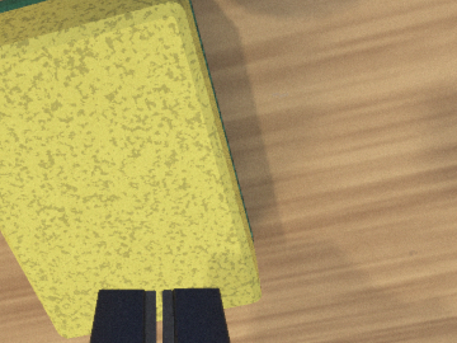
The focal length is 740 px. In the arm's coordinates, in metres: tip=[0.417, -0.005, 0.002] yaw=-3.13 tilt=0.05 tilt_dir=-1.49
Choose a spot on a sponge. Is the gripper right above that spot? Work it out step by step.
Sponge: at (97, 140)
Spot straight below the gripper: (158, 177)
Gap right in the picture ≈ -0.013 m
Gap up in the picture ≈ 0.010 m
Picture right, in the arm's axes = (cos(yaw), sin(yaw)) = (cos(-3.13), sin(-3.13)) = (-1.000, -0.012)
Picture up, in the arm's axes = (-sin(yaw), cos(yaw)) = (0.012, -1.000)
Move = gap right × picture right + gap up × picture up = -0.013 × (-1.000, -0.012) + 0.010 × (0.012, -1.000) = (0.013, -0.010) m
Goal = tip + move = (0.417, -0.005) + (0.013, -0.010) = (0.430, -0.015) m
Length of the move = √(0.013² + (-0.010)²) = 0.016 m
Lined up (within 0.02 m)? 0.016 < 0.02, so yes
